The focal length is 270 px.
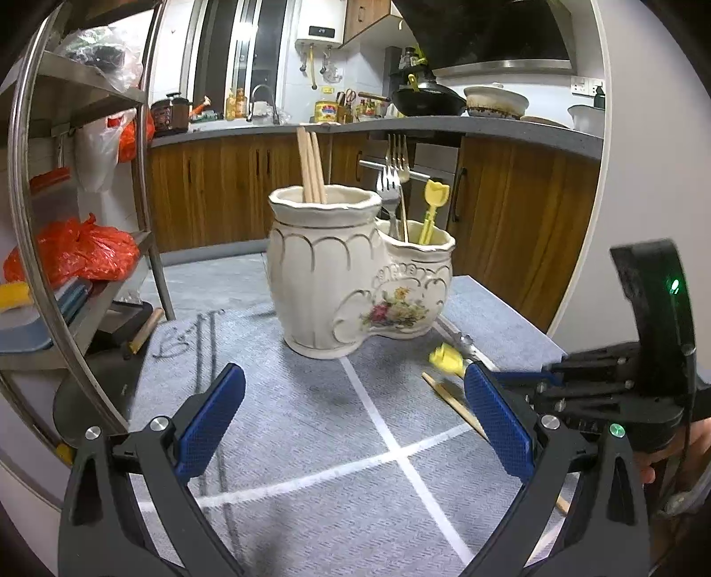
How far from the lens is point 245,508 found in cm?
11.2

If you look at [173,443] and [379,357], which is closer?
[173,443]

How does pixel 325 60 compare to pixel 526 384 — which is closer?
pixel 526 384

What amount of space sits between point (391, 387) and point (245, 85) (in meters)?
2.36

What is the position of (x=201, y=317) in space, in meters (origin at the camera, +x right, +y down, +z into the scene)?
(-0.159, 0.027, 0.257)

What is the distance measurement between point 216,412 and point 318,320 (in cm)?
12.4

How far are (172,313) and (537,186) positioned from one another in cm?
112.9

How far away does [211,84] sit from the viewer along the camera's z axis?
57.90 inches

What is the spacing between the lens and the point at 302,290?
0.19 m

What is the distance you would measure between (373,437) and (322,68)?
235.6cm

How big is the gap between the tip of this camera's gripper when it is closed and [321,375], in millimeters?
97

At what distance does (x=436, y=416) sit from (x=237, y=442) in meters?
0.14

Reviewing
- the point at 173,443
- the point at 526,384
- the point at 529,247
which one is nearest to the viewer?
the point at 173,443

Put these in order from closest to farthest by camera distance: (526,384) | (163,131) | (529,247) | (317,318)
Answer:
(526,384) < (317,318) < (529,247) < (163,131)

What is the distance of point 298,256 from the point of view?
181mm

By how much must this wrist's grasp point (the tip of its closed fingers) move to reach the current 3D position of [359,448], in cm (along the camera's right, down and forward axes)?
(0.5, 7.0, 3.1)

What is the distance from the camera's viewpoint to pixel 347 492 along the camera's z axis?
132mm

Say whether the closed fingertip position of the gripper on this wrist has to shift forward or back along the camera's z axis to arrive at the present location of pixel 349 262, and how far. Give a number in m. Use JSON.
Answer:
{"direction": "forward", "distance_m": 0.055}

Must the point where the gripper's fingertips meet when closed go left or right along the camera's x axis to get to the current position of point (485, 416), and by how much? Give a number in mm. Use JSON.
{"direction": "right", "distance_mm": 50}

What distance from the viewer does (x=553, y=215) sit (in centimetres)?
42.2

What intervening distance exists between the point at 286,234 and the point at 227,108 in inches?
84.10

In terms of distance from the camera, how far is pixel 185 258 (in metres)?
1.47

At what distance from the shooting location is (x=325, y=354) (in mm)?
231

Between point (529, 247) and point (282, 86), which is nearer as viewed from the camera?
point (529, 247)

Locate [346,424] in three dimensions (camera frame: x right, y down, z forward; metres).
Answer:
(-0.004, 0.094, 0.177)

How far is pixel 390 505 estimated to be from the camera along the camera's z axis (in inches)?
4.90

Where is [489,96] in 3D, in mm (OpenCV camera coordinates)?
(459, -654, 655)
